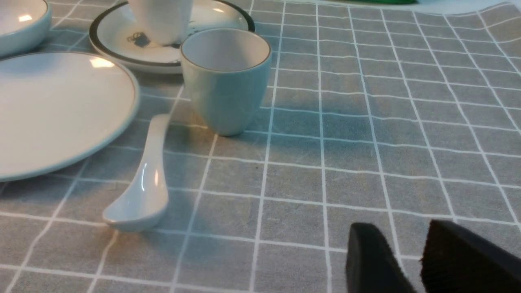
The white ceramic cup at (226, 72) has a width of 7 cm.
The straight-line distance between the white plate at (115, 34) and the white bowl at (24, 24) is 11 cm.
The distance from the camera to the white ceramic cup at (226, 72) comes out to 28 cm.
